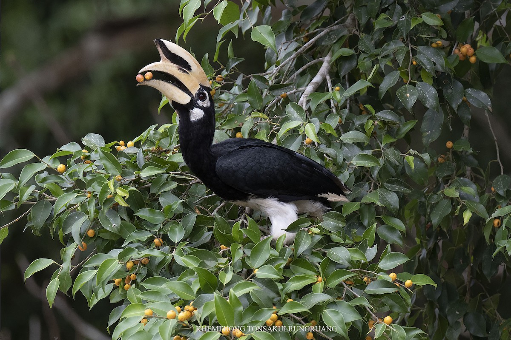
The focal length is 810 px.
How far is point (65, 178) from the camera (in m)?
1.45
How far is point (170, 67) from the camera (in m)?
1.45
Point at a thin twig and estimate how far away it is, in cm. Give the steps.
Pixel: (304, 48)
Edges: (270, 74), (342, 25)
Size in pixels = √((342 − 270)² + (74 − 25)²) = 87 px
Actual size ≈ 18.0 cm
Depth = focal length × actual size ÷ size in pixels = 810 × 18.0 ÷ 87 = 167.6 cm
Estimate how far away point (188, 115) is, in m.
1.51
